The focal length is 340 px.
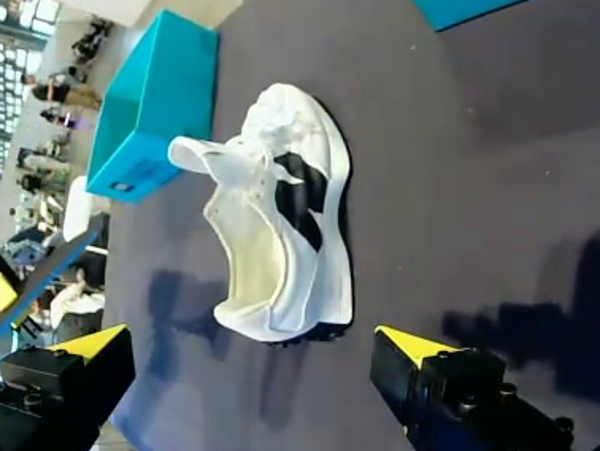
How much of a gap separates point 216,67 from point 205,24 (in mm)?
2633

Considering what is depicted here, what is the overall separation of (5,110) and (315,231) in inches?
334.23

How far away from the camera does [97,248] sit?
1.814 metres

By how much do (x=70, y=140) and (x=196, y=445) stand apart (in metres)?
7.241

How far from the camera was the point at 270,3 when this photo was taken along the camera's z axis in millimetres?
503

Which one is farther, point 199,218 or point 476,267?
point 199,218

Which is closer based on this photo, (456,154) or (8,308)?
(8,308)

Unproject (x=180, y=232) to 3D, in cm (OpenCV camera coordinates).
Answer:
(-21.6, 1.4, 57.6)

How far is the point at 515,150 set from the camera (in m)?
0.230

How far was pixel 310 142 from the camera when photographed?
33.0 centimetres

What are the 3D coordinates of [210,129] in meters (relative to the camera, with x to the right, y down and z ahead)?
(-0.157, -0.171, 0.559)

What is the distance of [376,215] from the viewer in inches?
12.48

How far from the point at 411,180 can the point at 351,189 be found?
0.068 m

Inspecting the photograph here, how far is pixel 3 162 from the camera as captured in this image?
17.077 ft

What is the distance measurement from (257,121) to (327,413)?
31.3 cm

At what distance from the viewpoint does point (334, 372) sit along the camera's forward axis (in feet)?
1.042

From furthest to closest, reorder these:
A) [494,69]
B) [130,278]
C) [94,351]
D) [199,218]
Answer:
[130,278]
[199,218]
[494,69]
[94,351]

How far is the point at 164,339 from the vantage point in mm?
568

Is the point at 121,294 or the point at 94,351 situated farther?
the point at 121,294

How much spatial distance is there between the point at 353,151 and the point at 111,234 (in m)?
0.834

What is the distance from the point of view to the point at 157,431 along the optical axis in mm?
549

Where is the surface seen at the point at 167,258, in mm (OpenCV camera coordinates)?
(-251, 64, 598)

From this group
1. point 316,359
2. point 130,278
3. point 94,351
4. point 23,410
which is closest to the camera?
point 23,410
